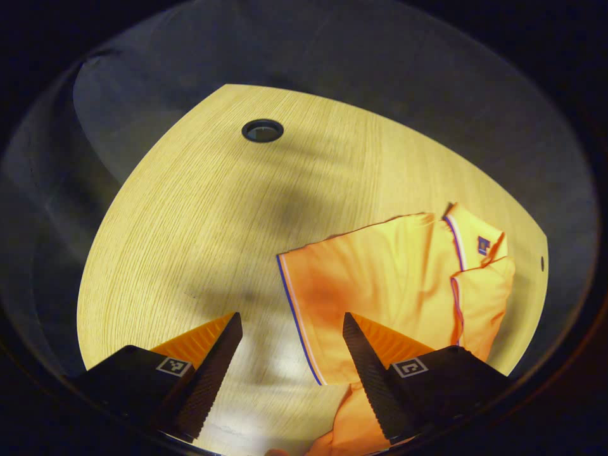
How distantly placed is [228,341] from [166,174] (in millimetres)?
235

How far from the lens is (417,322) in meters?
0.186

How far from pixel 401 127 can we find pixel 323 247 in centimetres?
31.6

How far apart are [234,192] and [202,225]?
0.056 m

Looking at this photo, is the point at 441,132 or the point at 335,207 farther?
the point at 441,132

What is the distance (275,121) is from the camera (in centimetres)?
26.5

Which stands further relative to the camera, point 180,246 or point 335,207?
point 335,207

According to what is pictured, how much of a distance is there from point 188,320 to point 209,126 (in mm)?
300

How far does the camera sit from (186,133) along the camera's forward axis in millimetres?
239

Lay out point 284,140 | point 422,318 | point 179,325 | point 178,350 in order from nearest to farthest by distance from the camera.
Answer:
point 178,350, point 179,325, point 422,318, point 284,140

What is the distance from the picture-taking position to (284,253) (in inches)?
7.83

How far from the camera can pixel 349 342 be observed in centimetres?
12.4

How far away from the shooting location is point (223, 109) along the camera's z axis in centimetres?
26.7

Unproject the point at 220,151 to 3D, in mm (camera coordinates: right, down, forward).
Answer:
(-109, -116, 236)

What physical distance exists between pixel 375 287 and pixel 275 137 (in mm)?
250

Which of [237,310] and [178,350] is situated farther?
[237,310]

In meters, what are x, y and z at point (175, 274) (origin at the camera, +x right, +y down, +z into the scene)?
(-0.132, 0.054, 0.173)

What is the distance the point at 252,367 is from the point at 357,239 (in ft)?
0.625

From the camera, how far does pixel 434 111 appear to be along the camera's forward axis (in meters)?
0.237

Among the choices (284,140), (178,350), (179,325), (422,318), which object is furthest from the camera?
(284,140)

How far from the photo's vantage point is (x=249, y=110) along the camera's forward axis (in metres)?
0.273

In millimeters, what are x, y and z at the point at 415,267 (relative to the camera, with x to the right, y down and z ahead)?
(135, 53, 213)

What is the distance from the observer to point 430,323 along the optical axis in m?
0.186
